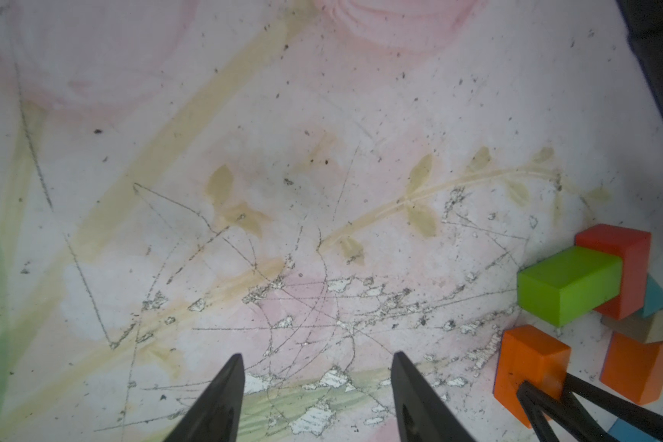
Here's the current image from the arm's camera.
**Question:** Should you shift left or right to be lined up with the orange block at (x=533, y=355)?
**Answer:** Right.

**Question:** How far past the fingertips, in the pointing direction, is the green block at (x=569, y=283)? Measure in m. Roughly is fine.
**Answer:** 0.07 metres.

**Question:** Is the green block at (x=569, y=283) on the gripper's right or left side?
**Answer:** Right.

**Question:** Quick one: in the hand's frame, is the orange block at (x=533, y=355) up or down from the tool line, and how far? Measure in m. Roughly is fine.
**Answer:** 0.07 metres down.

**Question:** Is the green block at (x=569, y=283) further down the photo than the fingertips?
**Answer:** No.

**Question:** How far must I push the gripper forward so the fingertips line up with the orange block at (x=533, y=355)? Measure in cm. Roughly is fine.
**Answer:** 6 centimetres.

